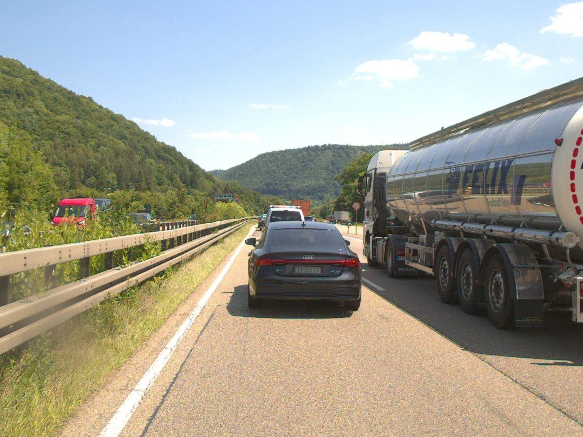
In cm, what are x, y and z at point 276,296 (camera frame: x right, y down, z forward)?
(-22, 110, 920)

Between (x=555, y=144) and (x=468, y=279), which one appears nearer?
(x=555, y=144)

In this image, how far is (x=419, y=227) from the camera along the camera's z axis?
657 inches

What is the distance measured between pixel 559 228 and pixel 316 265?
3346mm

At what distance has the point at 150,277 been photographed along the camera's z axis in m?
10.7

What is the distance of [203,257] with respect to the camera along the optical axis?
62.2 feet

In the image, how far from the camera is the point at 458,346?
24.7 ft

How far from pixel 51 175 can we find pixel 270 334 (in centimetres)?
7031

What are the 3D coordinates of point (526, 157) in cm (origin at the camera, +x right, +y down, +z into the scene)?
(323, -80, 862)

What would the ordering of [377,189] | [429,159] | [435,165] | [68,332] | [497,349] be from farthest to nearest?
1. [377,189]
2. [429,159]
3. [435,165]
4. [497,349]
5. [68,332]

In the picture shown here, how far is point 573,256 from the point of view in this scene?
7915 mm

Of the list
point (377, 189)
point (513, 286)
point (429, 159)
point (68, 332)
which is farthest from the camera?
point (377, 189)

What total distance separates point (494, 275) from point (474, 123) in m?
4.06

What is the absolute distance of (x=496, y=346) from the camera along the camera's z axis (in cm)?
749

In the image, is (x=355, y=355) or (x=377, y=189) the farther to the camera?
(x=377, y=189)

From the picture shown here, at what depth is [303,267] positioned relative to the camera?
9.34m

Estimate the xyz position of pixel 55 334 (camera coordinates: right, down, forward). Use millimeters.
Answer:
(-2040, 961, 5353)

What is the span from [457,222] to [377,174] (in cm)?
790

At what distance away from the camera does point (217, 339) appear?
7.81m

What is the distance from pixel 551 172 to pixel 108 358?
557 cm

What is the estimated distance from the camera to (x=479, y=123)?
12.2 meters

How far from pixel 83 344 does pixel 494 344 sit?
4777 millimetres

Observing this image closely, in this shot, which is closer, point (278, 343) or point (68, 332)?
point (68, 332)
